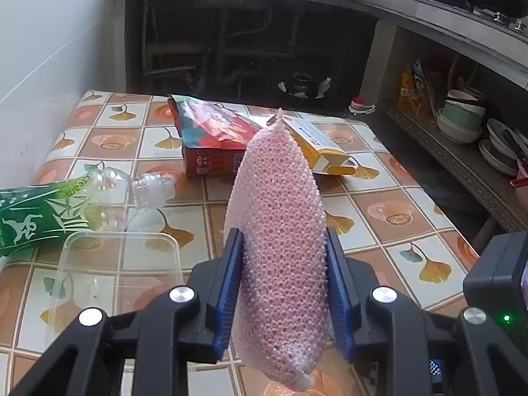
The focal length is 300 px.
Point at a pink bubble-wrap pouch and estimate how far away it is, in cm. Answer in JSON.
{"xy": [281, 317], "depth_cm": 8.4}
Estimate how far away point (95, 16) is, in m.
0.65
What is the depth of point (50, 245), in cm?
24.6
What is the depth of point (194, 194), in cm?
36.6
